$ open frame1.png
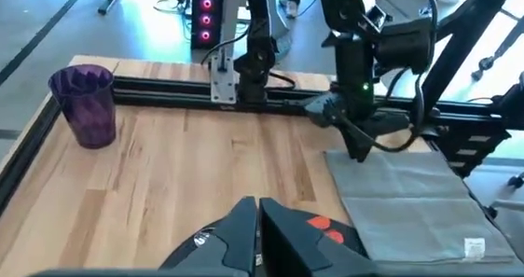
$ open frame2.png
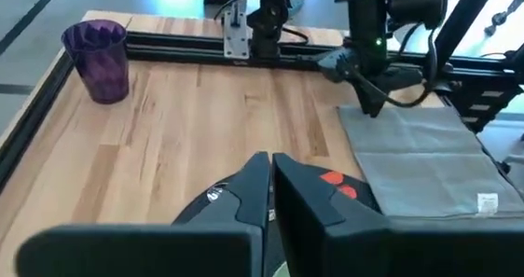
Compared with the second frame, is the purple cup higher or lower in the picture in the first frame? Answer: lower
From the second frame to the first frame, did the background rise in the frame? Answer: no
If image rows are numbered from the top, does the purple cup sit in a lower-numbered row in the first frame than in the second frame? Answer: no
